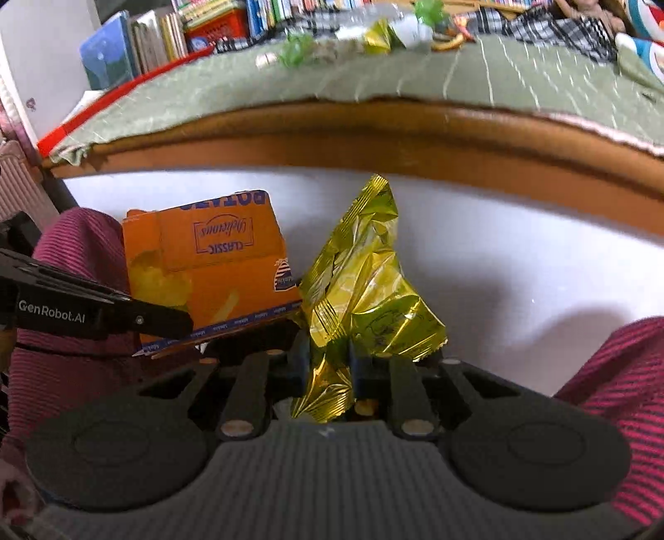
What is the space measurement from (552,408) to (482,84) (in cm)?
19.6

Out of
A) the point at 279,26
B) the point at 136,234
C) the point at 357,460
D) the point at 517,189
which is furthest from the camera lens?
the point at 279,26

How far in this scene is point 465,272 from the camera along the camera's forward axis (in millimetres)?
302

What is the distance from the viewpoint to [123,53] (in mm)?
511

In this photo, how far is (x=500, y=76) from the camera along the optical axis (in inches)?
7.15

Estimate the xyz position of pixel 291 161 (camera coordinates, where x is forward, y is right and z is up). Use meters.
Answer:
(0.261, -0.033, 0.092)

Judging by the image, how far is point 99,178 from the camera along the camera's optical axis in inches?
19.21

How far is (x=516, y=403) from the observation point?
58mm

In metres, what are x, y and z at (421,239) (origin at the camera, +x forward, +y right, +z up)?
(0.297, 0.092, 0.027)

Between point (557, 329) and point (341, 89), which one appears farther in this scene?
point (557, 329)

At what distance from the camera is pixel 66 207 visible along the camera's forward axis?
66.8 centimetres

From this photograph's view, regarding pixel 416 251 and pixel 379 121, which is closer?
pixel 379 121

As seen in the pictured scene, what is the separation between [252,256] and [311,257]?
0.208 m

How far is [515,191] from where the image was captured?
0.632 ft

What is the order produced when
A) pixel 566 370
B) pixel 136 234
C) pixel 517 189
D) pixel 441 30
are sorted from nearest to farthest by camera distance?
pixel 136 234 < pixel 517 189 < pixel 441 30 < pixel 566 370

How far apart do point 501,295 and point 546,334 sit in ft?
0.318

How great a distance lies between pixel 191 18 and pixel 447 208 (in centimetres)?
97.7

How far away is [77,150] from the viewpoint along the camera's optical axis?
0.364m

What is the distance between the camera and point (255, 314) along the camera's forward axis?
0.189m

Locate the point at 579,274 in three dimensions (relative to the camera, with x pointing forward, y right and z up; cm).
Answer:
(23.4, 25.0, -0.8)

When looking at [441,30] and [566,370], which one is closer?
[441,30]

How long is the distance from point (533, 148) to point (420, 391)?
0.557ft

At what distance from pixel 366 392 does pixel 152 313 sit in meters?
0.131
